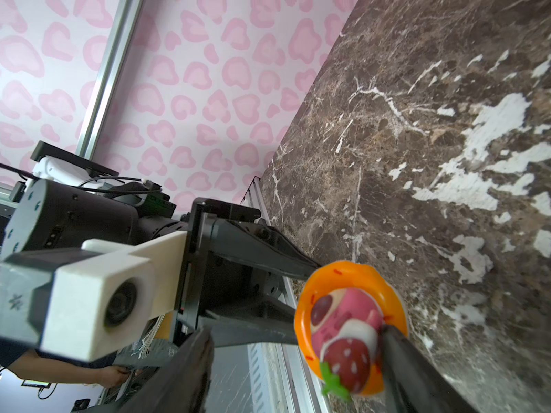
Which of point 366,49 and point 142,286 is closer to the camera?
point 142,286

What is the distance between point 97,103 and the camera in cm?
54.5

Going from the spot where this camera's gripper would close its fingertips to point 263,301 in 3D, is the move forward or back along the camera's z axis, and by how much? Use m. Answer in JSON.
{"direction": "forward", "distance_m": 0.088}

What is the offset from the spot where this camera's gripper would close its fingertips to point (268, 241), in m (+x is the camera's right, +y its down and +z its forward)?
(-0.013, -0.026, 0.087)

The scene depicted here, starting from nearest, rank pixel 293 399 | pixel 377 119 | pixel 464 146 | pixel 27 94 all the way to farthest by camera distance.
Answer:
pixel 464 146 < pixel 293 399 < pixel 377 119 < pixel 27 94

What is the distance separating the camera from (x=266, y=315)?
0.552 ft

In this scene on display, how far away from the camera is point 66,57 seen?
1.735 ft

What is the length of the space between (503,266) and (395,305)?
11.0cm

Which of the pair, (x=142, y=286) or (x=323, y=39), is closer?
(x=142, y=286)

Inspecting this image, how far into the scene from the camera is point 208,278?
15.6cm

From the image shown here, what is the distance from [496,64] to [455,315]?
0.205m

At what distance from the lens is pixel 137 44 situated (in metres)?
0.537

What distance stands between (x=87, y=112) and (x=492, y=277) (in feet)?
2.387

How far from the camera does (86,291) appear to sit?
90mm

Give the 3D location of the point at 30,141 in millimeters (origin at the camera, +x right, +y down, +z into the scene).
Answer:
(-559, -138, 583)

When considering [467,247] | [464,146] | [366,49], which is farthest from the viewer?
[366,49]

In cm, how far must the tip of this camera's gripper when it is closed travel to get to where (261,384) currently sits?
28.2

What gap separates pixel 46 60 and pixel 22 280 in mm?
657

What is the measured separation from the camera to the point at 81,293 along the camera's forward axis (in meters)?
0.090

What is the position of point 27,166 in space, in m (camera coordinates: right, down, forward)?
(-0.585, -0.089, 0.604)

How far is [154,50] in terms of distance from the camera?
0.546 metres

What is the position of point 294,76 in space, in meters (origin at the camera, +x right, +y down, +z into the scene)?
(0.053, -0.321, 0.612)

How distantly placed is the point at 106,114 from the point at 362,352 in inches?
26.68

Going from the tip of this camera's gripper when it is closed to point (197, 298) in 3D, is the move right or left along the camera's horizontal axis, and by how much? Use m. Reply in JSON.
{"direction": "left", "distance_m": 0.058}

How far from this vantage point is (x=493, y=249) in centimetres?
14.6

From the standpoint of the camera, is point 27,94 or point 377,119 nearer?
point 377,119

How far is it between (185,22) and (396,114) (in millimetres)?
509
